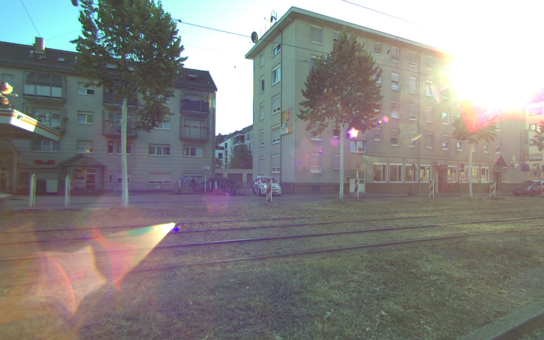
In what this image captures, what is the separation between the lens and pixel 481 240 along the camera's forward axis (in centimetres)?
657

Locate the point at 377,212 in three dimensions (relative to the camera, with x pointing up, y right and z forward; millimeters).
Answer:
(-1589, 4134, 11859)

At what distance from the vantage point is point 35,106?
30744 mm

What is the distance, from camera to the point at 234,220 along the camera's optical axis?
9.49 m

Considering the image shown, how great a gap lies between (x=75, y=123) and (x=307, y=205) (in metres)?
29.3

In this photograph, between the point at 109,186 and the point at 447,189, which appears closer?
the point at 109,186

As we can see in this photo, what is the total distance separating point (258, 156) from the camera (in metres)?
32.3

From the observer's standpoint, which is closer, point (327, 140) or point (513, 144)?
point (327, 140)

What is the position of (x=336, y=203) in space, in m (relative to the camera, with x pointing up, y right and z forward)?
(-1.49, 3.00, 14.13)

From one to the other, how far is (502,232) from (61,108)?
36806 mm

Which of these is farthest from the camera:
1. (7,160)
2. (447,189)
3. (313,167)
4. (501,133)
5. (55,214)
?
(501,133)

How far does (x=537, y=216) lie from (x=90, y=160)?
3590 cm

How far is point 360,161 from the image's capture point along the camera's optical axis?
28437 mm

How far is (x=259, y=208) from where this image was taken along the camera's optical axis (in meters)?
11.8

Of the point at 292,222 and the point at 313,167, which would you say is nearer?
the point at 292,222

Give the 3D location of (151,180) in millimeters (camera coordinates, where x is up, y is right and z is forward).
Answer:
(-1095, -12654, 32292)

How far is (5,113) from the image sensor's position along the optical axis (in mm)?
18701

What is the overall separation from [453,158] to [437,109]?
225 inches

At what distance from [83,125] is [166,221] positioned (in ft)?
94.6

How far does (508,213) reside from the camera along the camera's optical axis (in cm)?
1226

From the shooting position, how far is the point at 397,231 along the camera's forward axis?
7.87 meters

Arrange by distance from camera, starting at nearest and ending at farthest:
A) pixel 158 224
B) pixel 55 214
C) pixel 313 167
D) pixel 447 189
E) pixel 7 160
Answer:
pixel 158 224 → pixel 55 214 → pixel 313 167 → pixel 7 160 → pixel 447 189

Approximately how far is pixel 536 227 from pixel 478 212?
3.48 m
